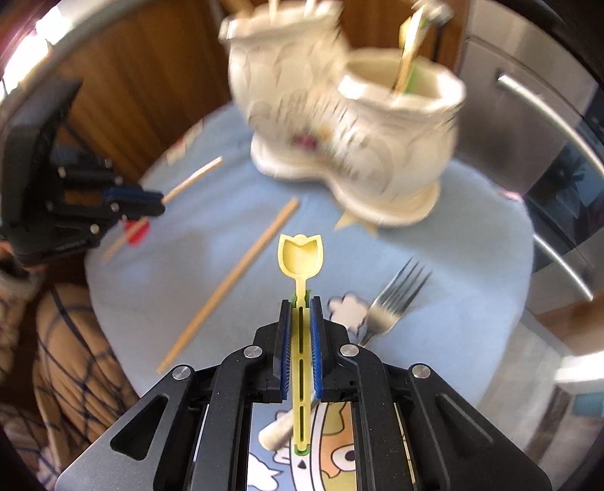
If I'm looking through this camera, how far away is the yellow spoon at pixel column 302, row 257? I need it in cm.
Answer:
It's about 13.0 cm away.
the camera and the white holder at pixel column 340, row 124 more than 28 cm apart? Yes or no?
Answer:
no
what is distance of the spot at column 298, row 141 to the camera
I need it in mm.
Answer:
Depth: 157 mm.
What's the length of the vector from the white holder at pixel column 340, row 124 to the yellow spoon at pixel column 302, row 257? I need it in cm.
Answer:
It's about 8.1 cm.
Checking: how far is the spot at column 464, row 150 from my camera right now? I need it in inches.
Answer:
It's 12.0 in away.
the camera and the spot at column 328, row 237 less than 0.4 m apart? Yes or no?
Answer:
yes
